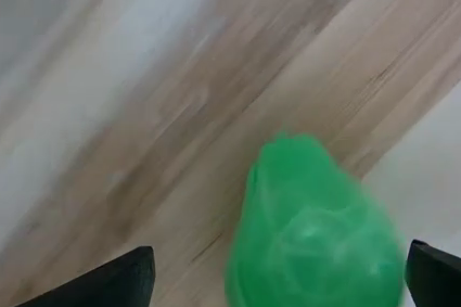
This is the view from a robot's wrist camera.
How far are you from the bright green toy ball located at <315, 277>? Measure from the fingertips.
2.7 centimetres
